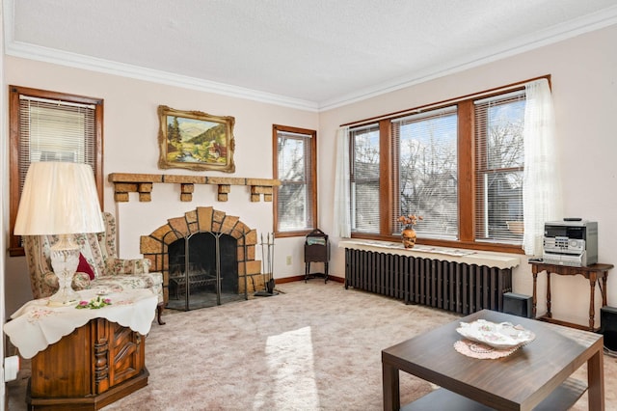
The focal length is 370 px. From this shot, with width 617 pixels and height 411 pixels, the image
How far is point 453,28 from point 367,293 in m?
3.24

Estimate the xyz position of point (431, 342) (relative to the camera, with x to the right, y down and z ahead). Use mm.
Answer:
(681, 755, 2066)

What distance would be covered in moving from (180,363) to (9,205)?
93.6 inches

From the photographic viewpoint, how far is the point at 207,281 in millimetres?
4957

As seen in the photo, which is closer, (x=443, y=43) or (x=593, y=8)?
(x=593, y=8)

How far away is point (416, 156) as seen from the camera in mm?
4734

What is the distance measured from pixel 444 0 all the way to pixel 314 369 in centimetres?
298

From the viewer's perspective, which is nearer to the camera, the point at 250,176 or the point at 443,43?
the point at 443,43

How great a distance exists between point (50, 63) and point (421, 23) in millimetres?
3698

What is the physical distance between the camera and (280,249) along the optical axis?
18.4ft

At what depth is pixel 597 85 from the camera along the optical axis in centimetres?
324

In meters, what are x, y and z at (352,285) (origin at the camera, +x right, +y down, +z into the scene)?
(0.61, 1.11, 5.19)

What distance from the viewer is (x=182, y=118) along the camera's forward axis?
465 centimetres

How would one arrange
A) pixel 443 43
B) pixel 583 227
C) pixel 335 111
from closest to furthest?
pixel 583 227, pixel 443 43, pixel 335 111

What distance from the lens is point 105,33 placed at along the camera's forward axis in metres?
3.44

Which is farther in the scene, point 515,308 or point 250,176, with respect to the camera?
point 250,176

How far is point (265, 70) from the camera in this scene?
14.6ft

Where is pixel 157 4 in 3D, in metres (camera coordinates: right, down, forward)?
(-1.19, -1.59, 2.95)

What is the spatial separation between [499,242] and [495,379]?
2.62 metres

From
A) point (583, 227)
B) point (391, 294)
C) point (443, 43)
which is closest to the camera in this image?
point (583, 227)

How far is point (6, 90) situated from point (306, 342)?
11.8ft

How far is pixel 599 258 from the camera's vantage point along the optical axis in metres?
3.23

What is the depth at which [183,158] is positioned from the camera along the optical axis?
468 centimetres
